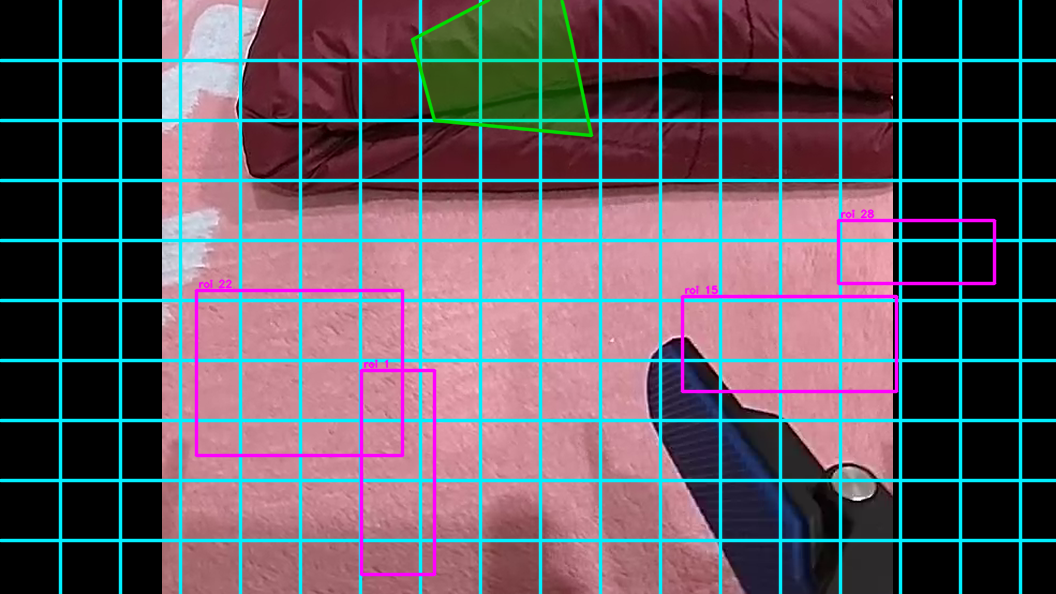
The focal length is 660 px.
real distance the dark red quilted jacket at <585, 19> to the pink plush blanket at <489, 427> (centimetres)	11.8
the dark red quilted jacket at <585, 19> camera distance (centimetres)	18.1
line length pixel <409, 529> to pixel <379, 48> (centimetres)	13.6
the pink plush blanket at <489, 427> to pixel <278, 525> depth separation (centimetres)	2.2
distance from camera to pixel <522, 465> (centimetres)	16.3
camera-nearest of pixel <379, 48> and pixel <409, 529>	pixel <409, 529>
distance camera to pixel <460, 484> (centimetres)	15.9
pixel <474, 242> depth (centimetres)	21.2
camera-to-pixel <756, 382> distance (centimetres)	17.8
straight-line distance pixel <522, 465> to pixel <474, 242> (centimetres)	7.9
